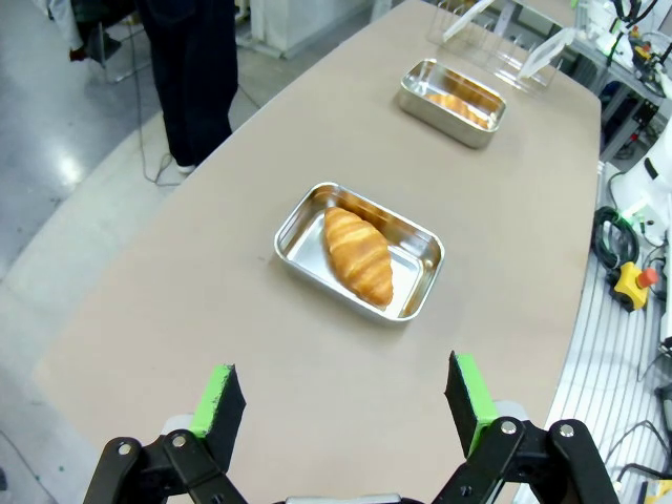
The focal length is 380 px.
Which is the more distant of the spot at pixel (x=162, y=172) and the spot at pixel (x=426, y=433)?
The spot at pixel (x=162, y=172) is more distant.
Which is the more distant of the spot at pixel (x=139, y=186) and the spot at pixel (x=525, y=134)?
The spot at pixel (x=139, y=186) is more distant.
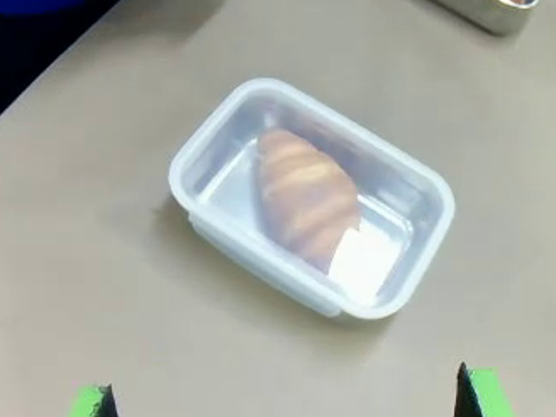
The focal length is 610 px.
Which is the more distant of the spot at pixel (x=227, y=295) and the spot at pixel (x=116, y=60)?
The spot at pixel (x=116, y=60) is more distant.
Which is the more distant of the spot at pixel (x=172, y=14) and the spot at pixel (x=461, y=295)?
The spot at pixel (x=172, y=14) is more distant.
